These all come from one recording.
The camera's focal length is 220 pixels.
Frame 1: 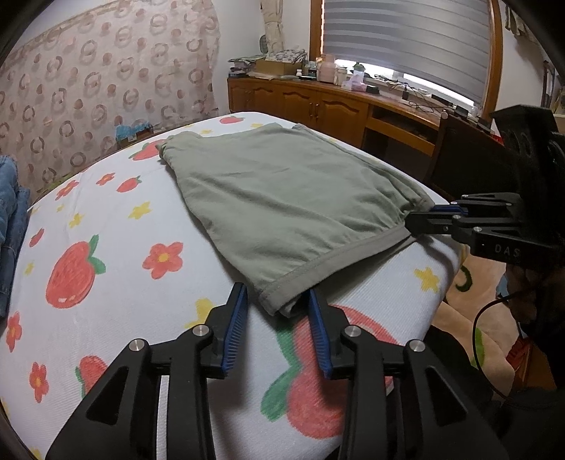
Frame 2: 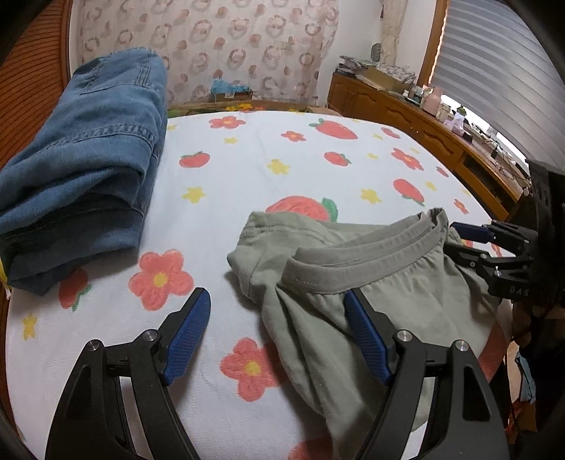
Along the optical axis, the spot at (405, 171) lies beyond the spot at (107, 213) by 162 mm.
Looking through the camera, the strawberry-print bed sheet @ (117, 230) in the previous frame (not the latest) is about 179 mm away.
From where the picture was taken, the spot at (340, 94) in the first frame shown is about 1104 mm away.
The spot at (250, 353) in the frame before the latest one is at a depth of 113 mm.
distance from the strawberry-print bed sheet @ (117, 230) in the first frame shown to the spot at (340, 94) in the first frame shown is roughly 1398 mm
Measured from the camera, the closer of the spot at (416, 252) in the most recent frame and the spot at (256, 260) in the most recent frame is the spot at (256, 260) in the most recent frame.
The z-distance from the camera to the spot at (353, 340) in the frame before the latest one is 69 mm.
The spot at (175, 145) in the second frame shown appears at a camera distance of 239 mm.
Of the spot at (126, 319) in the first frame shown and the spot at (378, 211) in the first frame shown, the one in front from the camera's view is the spot at (126, 319) in the first frame shown.
